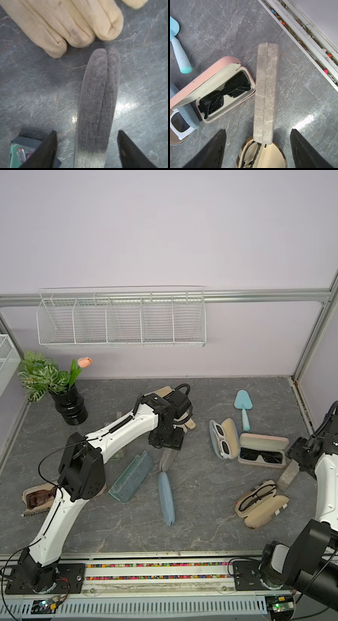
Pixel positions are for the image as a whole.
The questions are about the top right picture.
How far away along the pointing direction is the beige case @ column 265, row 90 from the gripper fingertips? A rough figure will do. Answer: 7 centimeters
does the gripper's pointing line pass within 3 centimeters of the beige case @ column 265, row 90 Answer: Yes
